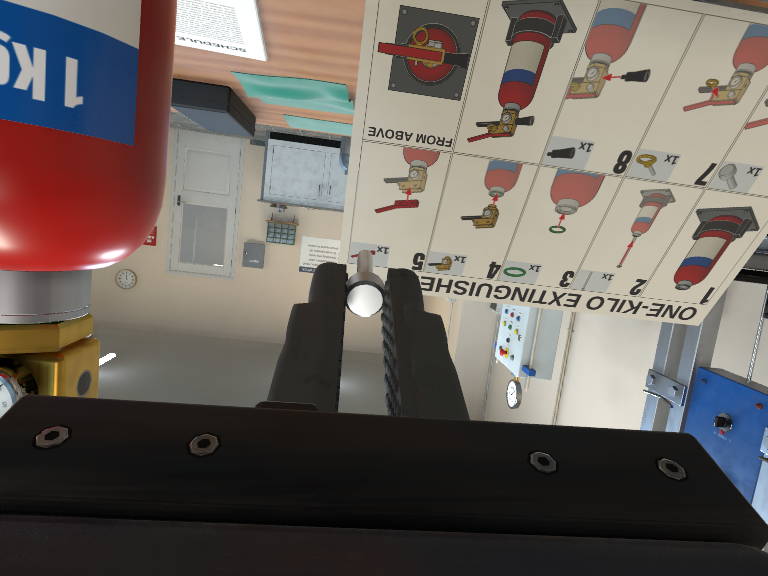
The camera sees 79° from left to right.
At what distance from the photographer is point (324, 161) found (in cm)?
599.5

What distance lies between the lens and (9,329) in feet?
0.517

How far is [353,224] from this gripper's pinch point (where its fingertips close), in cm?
30.3

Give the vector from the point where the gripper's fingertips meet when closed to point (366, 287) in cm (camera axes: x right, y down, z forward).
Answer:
(0.1, -0.1, -0.9)

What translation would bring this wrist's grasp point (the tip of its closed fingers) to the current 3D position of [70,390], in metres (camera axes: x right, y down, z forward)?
(-0.108, 0.036, 0.007)

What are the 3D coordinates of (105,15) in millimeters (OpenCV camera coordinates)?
(-82, -81, 139)

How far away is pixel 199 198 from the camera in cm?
690.3

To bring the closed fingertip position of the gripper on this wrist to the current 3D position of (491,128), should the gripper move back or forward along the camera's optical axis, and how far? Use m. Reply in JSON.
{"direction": "forward", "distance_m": 0.238}

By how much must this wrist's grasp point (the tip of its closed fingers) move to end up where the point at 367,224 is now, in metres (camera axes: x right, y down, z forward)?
(-0.010, -0.063, 0.296)

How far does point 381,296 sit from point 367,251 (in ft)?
0.116

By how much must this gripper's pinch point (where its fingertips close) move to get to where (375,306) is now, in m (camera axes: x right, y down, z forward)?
(0.004, 0.005, -0.005)

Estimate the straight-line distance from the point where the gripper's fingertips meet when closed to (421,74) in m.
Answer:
0.275

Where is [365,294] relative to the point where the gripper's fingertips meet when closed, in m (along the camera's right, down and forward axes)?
(0.000, 0.001, -0.007)

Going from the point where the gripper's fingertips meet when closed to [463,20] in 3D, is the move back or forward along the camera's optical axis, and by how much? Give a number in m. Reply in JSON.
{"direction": "forward", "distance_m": 0.188}

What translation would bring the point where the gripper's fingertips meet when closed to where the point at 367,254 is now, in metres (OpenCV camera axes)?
(0.000, -0.014, 0.021)

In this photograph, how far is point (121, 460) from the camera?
64 millimetres

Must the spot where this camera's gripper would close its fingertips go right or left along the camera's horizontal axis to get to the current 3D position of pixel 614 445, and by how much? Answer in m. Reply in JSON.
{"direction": "right", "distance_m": 0.044}

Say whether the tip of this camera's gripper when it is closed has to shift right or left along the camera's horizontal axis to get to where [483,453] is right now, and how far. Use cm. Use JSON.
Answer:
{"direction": "right", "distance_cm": 2.2}
